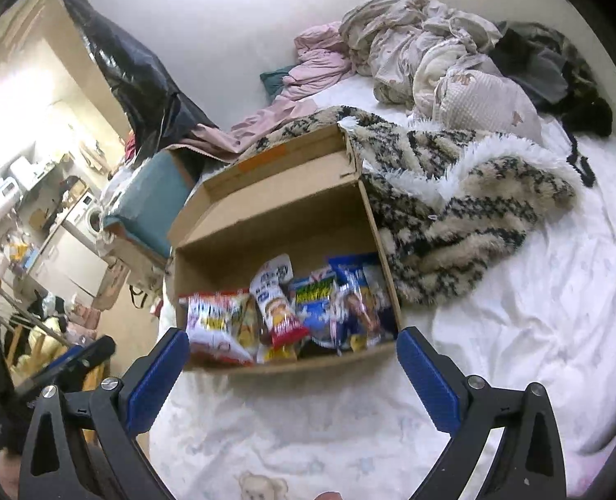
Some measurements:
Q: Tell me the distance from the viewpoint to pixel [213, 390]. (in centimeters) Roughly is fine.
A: 33 centimeters
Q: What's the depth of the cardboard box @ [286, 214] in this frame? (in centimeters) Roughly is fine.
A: 32 centimeters
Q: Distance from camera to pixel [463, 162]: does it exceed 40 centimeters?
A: No
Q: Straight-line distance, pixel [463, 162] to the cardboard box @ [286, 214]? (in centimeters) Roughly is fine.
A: 26 centimeters
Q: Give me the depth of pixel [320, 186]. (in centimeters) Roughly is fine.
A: 30 centimeters
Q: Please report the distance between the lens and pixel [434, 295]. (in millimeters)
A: 274 millimeters
